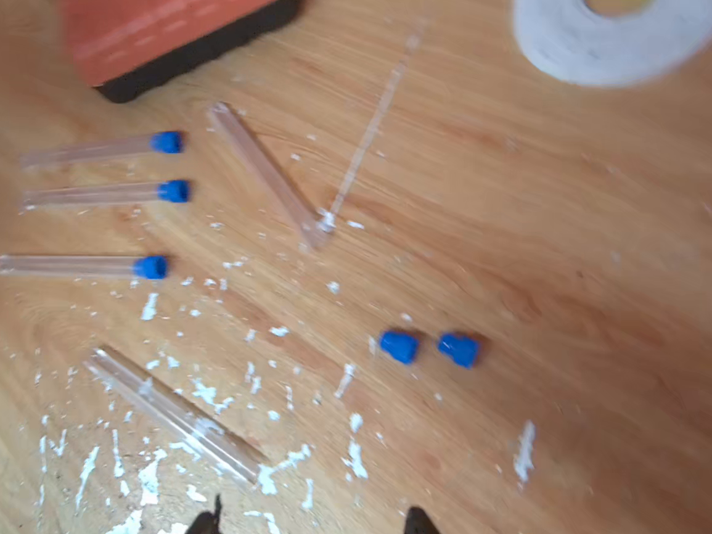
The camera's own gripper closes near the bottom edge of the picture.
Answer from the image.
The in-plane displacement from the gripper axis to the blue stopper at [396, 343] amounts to 4.7 cm to the right and 4.2 cm down.
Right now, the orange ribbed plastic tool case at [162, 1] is 35.2 cm from the gripper tips.
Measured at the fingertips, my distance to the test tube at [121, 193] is 31.7 cm.
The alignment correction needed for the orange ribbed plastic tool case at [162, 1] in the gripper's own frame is 11.5 cm to the left and 13.4 cm up.
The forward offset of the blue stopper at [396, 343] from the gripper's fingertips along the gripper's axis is 14.2 cm.
